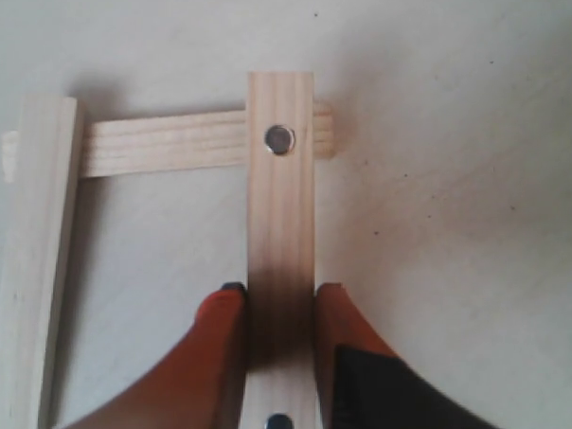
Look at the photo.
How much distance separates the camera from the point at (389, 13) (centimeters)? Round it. 16
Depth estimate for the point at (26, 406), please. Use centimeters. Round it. 15
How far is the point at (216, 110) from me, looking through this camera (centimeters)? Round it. 16
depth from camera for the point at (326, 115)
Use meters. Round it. 0.15
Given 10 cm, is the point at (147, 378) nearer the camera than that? Yes
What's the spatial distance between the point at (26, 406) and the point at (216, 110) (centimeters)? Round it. 11
